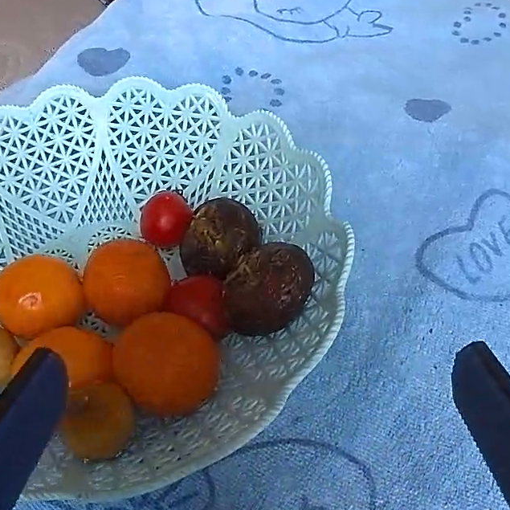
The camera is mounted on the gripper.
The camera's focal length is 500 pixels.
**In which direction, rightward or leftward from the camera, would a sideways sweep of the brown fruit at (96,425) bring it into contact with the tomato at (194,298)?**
rightward

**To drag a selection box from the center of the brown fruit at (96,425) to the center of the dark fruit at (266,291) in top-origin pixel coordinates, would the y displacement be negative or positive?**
negative

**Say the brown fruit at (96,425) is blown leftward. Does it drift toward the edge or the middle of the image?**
the edge

